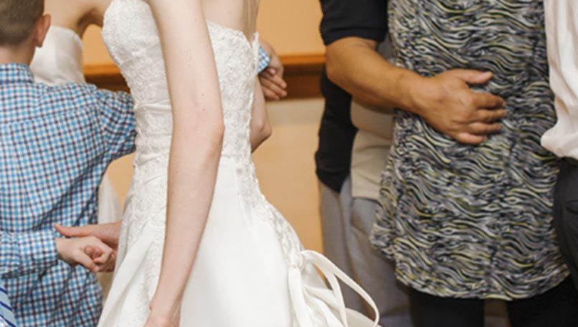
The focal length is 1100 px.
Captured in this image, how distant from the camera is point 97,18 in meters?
2.81

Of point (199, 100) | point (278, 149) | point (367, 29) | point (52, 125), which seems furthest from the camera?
point (278, 149)

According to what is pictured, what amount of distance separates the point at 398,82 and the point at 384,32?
31 cm

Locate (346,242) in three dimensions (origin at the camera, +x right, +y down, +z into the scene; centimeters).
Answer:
(15, 21, 300)

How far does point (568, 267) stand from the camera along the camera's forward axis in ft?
7.71

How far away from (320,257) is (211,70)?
1.39 ft

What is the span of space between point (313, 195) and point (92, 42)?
1016 millimetres

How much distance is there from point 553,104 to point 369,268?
2.33ft

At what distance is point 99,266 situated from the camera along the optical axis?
190 centimetres

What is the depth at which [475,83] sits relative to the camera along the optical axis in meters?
2.38

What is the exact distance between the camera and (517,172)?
2.42 metres

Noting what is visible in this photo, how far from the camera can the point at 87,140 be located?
2.19 metres

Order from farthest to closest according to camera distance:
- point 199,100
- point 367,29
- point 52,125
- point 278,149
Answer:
point 278,149
point 367,29
point 52,125
point 199,100

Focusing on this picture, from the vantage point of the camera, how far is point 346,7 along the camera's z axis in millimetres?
2727

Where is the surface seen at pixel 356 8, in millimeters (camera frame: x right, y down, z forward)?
(168, -382, 2715)

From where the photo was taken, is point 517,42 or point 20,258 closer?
point 20,258

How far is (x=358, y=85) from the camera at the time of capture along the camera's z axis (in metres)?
2.62

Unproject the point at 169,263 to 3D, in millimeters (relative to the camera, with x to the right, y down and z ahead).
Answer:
(-177, 146, 1616)

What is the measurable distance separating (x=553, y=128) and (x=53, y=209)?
101 centimetres

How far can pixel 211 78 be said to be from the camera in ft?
5.33

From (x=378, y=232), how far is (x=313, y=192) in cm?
163

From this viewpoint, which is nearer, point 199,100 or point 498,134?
point 199,100

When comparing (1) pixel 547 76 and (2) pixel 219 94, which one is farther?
(1) pixel 547 76
